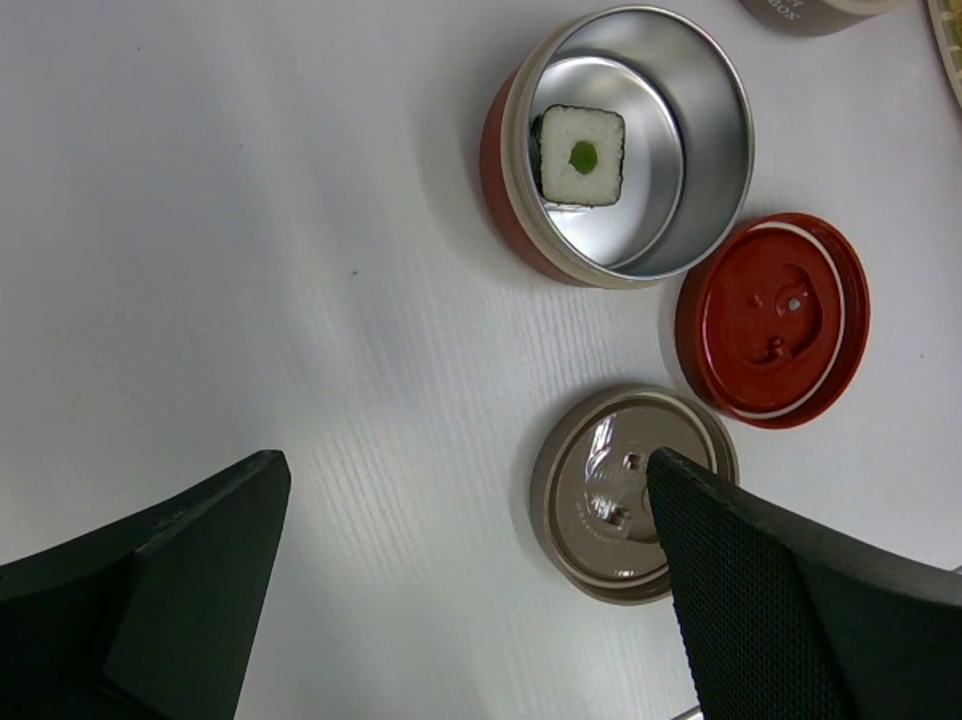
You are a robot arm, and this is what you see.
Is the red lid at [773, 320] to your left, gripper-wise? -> No.
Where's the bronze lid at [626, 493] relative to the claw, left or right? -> Right.
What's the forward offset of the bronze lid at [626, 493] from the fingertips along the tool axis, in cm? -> 8.9 cm.
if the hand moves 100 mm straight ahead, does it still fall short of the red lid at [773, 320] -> Yes.
